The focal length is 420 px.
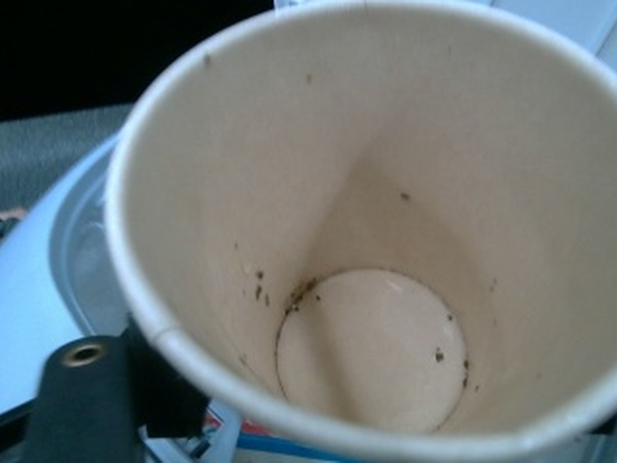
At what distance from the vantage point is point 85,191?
0.466 feet

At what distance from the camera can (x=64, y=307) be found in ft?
0.378

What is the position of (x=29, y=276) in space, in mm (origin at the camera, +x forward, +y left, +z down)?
(120, 78, 13)

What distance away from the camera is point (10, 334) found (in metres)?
0.111

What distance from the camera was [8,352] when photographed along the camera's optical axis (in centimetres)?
10.9

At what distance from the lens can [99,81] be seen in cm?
135.1

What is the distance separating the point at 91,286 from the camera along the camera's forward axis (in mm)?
130

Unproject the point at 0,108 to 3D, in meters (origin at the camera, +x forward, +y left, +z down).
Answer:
(1.338, 0.959, -0.383)

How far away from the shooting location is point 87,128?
1.459 metres

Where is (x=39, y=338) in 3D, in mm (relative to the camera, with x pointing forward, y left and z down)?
(110, 69, 28)

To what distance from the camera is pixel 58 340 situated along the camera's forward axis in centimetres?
10.9

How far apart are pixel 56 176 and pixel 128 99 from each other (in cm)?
34.2

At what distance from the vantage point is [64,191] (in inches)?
5.43
